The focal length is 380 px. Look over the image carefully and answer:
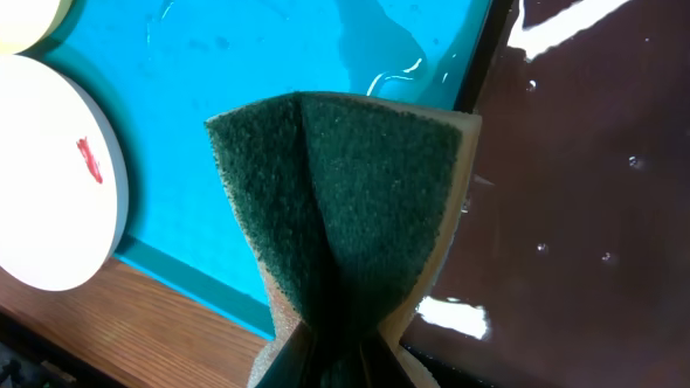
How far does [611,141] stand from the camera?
176mm

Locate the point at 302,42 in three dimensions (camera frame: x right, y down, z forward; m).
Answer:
(-0.024, -0.085, 0.213)

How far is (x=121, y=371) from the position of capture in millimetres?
380

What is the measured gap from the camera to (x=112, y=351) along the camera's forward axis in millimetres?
375

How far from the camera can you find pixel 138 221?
0.988ft

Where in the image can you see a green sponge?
(339, 196)

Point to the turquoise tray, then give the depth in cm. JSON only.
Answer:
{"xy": [259, 56], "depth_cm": 22.5}

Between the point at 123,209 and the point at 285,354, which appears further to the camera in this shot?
the point at 123,209

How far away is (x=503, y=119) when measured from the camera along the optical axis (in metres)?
0.188

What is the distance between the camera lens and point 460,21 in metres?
0.184

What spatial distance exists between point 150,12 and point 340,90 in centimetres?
14.1

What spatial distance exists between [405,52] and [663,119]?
0.119 metres

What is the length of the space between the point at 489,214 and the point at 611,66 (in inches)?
3.38

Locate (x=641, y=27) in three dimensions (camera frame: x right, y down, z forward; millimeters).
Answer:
(124, -70, 161)

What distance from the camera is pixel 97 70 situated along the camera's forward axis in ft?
0.889

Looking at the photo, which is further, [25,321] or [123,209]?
[25,321]

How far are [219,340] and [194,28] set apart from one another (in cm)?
24.1

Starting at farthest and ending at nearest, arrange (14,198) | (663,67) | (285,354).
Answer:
(14,198) → (663,67) → (285,354)

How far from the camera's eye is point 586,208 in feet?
0.613
